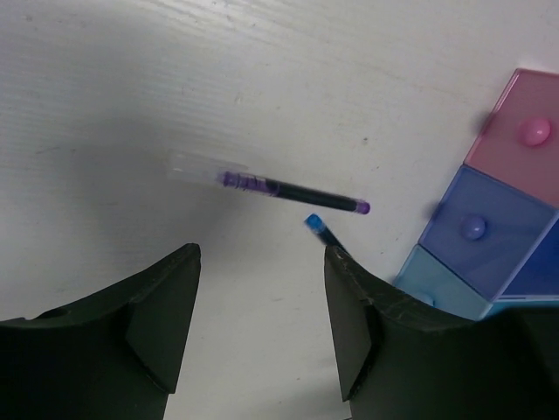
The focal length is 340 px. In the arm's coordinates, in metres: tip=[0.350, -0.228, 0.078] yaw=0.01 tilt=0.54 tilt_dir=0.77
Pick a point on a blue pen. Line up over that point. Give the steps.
Blue pen: at (315, 223)
Where the gripper would land: (220, 190)
Gap right in the picture ≈ 0.063 m
Gap up in the picture ≈ -0.035 m
Picture right, in the arm's axes = (cos(yaw), sin(yaw)) = (cos(0.01), sin(0.01)) = (1.000, 0.010)
Picture up, in the arm's axes = (-sin(yaw), cos(yaw)) = (-0.010, 1.000)
Move = gap right × picture right + gap up × picture up = 0.063 × (1.000, 0.010) + (-0.035) × (-0.010, 1.000) = (0.063, -0.034) m
Goal = tip + move = (0.350, -0.228) + (0.063, -0.034) = (0.413, -0.262) m
Length of the move = √(0.063² + (-0.034)²) = 0.072 m
Already lined up (within 0.02 m)? 0.072 ≥ 0.02, so no
